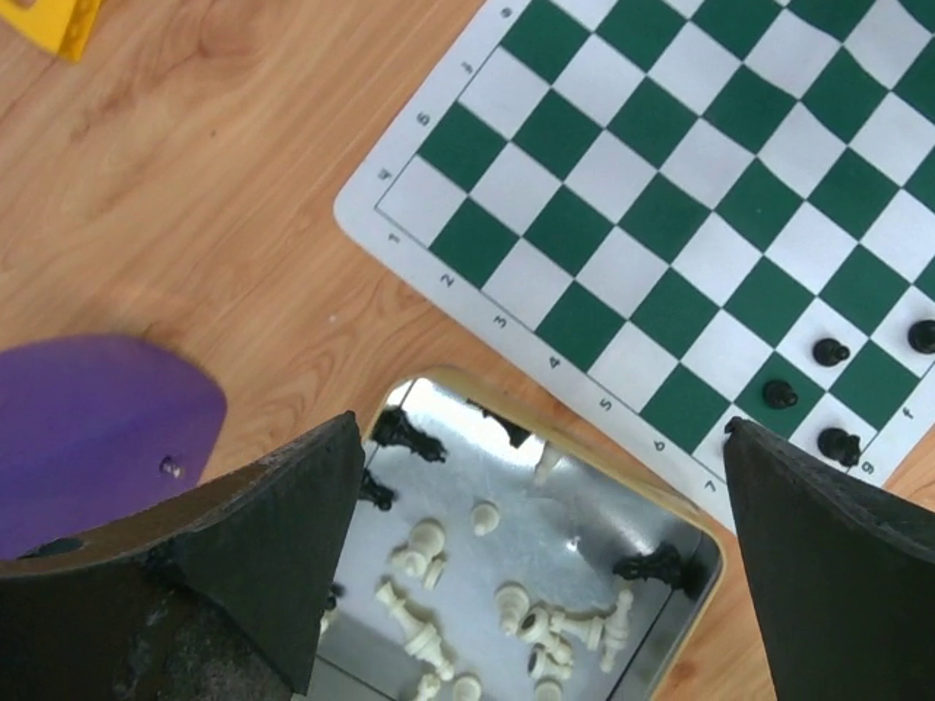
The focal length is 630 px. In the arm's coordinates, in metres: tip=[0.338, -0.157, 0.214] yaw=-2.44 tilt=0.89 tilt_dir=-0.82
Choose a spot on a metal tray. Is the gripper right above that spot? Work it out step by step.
Metal tray: at (577, 522)
Spot straight below the gripper: (566, 388)
Error right in the picture ≈ 0.007 m
Error up in the picture ≈ -0.074 m
Picture right, in the arm's axes = (cos(yaw), sin(yaw)) = (cos(-2.44), sin(-2.44)) = (-0.764, -0.645)
Picture up, in the arm's axes = (-sin(yaw), cos(yaw)) = (0.645, -0.764)
Move = error right × picture right + error up × picture up = 0.007 × (-0.764, -0.645) + (-0.074) × (0.645, -0.764) = (-0.053, 0.052) m
New position = tip + move = (0.338, -0.157) + (-0.053, 0.052) = (0.285, -0.105) m
Length of the move = √((-0.053)² + 0.052²) = 0.074 m
Lined up (within 0.02 m)? 0.074 ≥ 0.02, so no
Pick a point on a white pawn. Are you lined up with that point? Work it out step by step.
White pawn: at (509, 598)
Spot straight below the gripper: (566, 388)
Error right in the picture ≈ -0.031 m
Error up in the picture ≈ -0.115 m
Picture right, in the arm's axes = (cos(yaw), sin(yaw)) = (cos(-2.44), sin(-2.44)) = (-0.764, -0.645)
Picture up, in the arm's axes = (-sin(yaw), cos(yaw)) = (0.645, -0.764)
Move = error right × picture right + error up × picture up = -0.031 × (-0.764, -0.645) + (-0.115) × (0.645, -0.764) = (-0.050, 0.108) m
New position = tip + move = (0.338, -0.157) + (-0.050, 0.108) = (0.288, -0.049) m
Length of the move = √((-0.050)² + 0.108²) = 0.119 m
Lined up (within 0.02 m)? 0.119 ≥ 0.02, so no
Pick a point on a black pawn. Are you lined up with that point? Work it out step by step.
Black pawn: at (931, 336)
Spot straight below the gripper: (566, 388)
Error right in the picture ≈ 0.193 m
Error up in the picture ≈ 0.030 m
Picture right, in the arm's axes = (cos(yaw), sin(yaw)) = (cos(-2.44), sin(-2.44)) = (-0.764, -0.645)
Picture up, in the arm's axes = (-sin(yaw), cos(yaw)) = (0.645, -0.764)
Move = error right × picture right + error up × picture up = 0.193 × (-0.764, -0.645) + 0.030 × (0.645, -0.764) = (-0.128, -0.147) m
New position = tip + move = (0.338, -0.157) + (-0.128, -0.147) = (0.210, -0.304) m
Length of the move = √((-0.128)² + (-0.147)²) = 0.195 m
Lined up (within 0.02 m)? 0.195 ≥ 0.02, so no
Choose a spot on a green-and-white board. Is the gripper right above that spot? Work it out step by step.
Green-and-white board: at (681, 186)
Spot straight below the gripper: (566, 388)
Error right in the picture ≈ 0.061 m
Error up in the picture ≈ 0.111 m
Picture right, in the arm's axes = (cos(yaw), sin(yaw)) = (cos(-2.44), sin(-2.44)) = (-0.764, -0.645)
Picture up, in the arm's axes = (-sin(yaw), cos(yaw)) = (0.645, -0.764)
Move = error right × picture right + error up × picture up = 0.061 × (-0.764, -0.645) + 0.111 × (0.645, -0.764) = (0.025, -0.124) m
New position = tip + move = (0.338, -0.157) + (0.025, -0.124) = (0.363, -0.281) m
Length of the move = √(0.025² + (-0.124)²) = 0.126 m
Lined up (within 0.02 m)? 0.126 ≥ 0.02, so no
